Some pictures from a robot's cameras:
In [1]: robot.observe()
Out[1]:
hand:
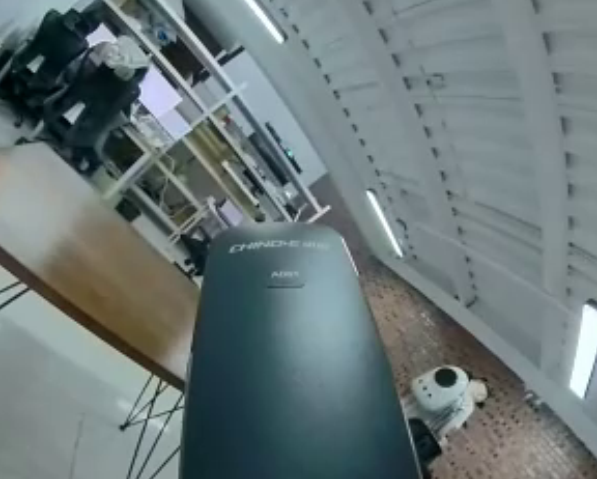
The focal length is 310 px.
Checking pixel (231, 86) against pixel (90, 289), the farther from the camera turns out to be pixel (231, 86).
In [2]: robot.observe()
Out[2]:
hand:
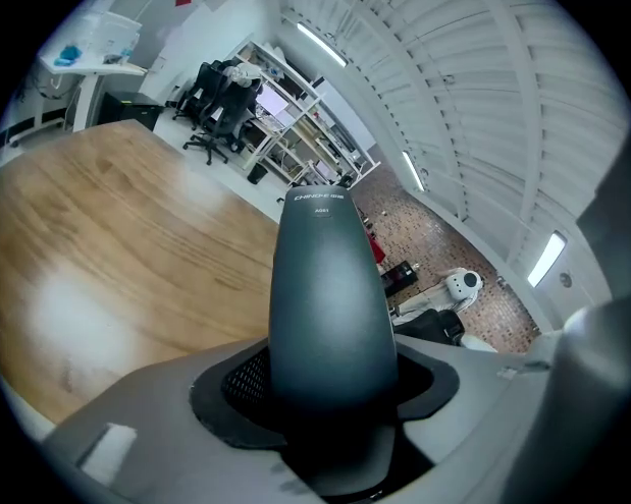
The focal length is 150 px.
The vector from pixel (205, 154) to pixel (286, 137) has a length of 1.67 metres.
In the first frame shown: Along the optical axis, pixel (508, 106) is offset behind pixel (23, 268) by 1.44 metres.
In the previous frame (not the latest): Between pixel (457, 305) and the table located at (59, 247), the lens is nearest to the table located at (59, 247).
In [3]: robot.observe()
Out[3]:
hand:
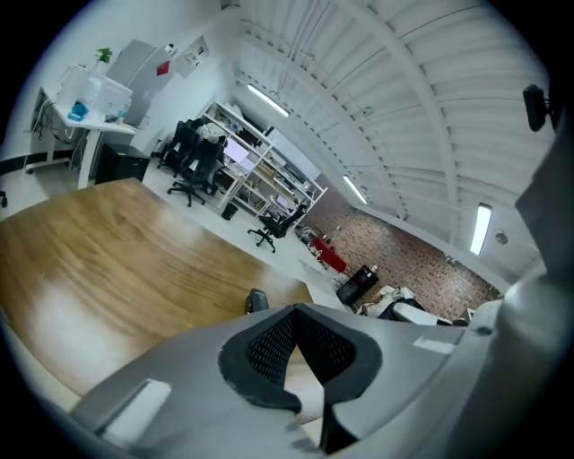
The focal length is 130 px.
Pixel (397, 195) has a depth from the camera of 2.47 metres.
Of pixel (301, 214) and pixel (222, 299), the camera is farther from pixel (301, 214).
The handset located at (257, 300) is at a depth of 0.30 metres.
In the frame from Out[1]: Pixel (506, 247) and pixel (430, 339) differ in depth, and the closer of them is pixel (506, 247).
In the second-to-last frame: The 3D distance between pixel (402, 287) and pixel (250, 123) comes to 3.59 metres.
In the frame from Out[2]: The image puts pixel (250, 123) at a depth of 1.42 metres.
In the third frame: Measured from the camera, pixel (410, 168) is 1.61 metres away.
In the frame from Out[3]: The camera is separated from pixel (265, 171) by 2.95 metres.
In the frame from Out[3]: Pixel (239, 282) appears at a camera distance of 0.38 metres.
